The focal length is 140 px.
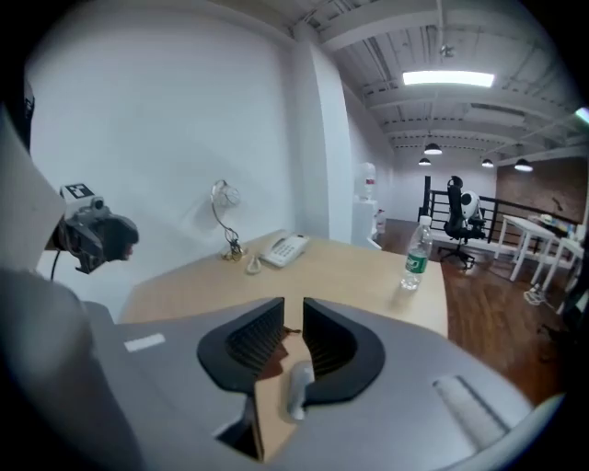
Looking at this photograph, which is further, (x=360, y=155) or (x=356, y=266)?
(x=360, y=155)

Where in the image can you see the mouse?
[297,391]

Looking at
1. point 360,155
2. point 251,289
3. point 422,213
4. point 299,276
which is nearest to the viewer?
point 251,289

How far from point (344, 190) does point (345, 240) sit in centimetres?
53.9

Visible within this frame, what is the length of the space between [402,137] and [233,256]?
6.074 meters

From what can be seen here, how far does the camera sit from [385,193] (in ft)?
12.711

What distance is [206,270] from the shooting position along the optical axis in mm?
570

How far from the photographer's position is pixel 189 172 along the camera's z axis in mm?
572

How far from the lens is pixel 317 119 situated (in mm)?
910

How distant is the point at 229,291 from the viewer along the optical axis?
0.438m

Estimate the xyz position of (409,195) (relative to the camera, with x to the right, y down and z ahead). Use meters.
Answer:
(3.936, -1.270, 3.928)

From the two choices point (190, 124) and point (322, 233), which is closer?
point (190, 124)

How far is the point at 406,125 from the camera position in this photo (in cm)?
275.5

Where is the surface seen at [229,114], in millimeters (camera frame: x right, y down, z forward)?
(-397, -711, 639)

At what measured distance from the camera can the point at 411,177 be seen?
12.246 feet

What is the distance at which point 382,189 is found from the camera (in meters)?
3.648

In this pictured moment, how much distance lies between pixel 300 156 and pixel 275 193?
427mm

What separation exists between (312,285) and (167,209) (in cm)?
74.3
